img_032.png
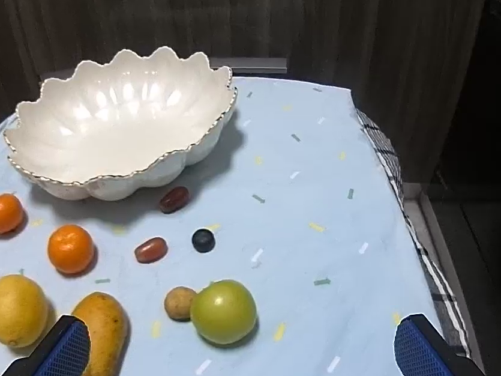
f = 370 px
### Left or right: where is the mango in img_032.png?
Left.

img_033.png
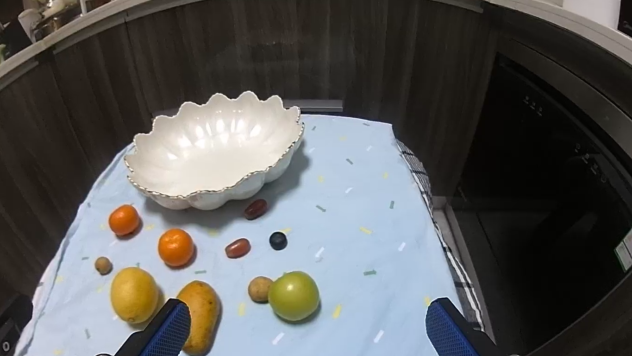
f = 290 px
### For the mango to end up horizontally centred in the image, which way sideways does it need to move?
Right.

